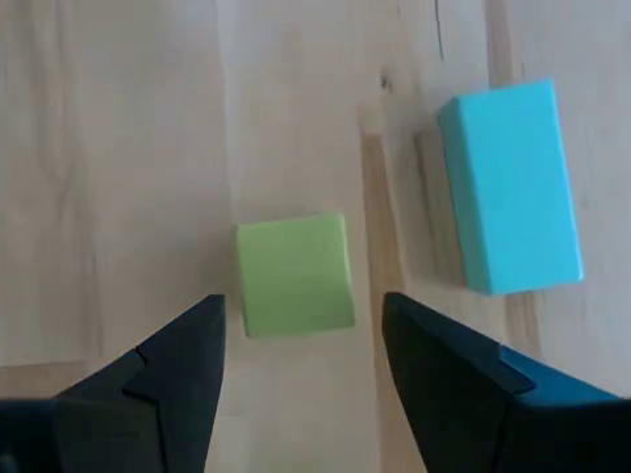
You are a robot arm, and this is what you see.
Q: Compared with the teal bar, is the green cube near column 296, row 275 on the right or the left in the picture?
[A] left [B] right
A: [A]
Q: Is the teal bar located up or down from the green cube near column 296, row 275, as seen in the picture?
[A] up [B] down
A: [A]
Q: If the fingers spread to 5 centimetres, is the green cube near column 296, row 275 too wide for them?
[A] No [B] Yes
A: [A]
